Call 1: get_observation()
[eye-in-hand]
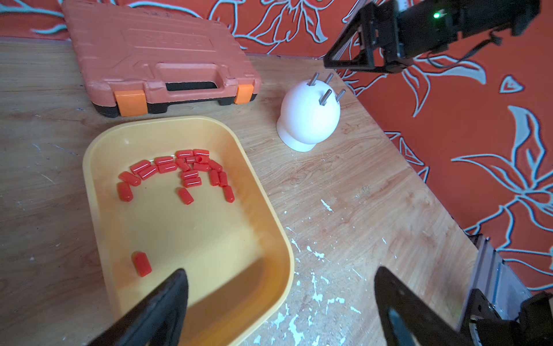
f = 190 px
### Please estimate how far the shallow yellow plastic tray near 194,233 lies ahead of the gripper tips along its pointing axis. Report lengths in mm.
130

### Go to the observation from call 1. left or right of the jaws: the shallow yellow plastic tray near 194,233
left

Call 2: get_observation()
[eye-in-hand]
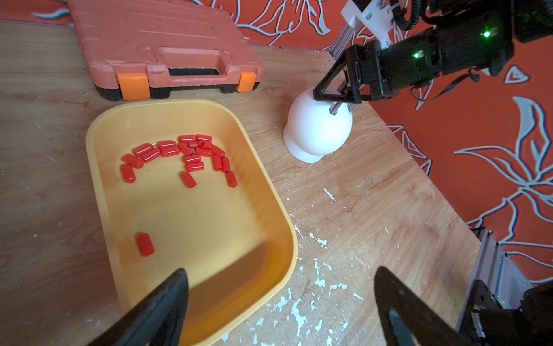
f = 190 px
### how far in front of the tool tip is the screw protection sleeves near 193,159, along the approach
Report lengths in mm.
197

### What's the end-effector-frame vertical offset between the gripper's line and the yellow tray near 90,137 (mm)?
26 up

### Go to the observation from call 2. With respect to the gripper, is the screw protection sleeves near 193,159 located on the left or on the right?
left

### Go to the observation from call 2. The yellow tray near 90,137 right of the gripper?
No

